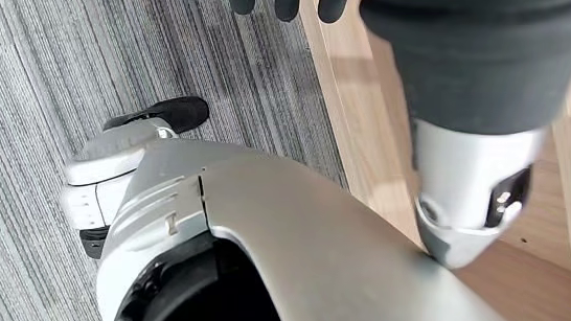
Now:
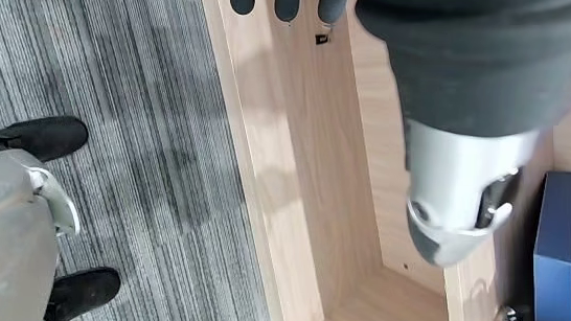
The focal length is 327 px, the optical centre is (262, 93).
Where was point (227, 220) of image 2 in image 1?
hidden
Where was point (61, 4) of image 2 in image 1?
[181, 4]
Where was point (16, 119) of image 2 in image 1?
[158, 100]
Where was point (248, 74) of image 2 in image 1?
[340, 49]
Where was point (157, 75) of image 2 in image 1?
[258, 57]
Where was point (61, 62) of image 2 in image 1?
[185, 52]
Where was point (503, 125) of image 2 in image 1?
on the gripper
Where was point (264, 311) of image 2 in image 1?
hidden
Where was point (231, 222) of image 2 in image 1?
hidden
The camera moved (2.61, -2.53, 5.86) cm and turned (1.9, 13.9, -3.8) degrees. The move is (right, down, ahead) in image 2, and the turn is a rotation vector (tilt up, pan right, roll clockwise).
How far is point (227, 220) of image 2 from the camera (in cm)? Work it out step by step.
Match in image 1: hidden, so can't triangulate
Depth ≈ 70.1 cm
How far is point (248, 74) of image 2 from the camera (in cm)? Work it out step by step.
Match in image 1: (340, 49)
Lens distortion: small
Without the rotation = (340, 49) rotated by (-1.9, -13.9, 3.8) degrees = (261, 64)
Shift in x = 261 - 248 = 13 px
Pixels from centre = 261 - 262 = -1 px
Depth = (focal length * move right - pixels from centre * move ahead) / shift = (327 * 2.61 - (-1) * 5.86) / 13 = (853.47 - (-5.86)) / 13 = 859.33 / 13 = 66.1 cm
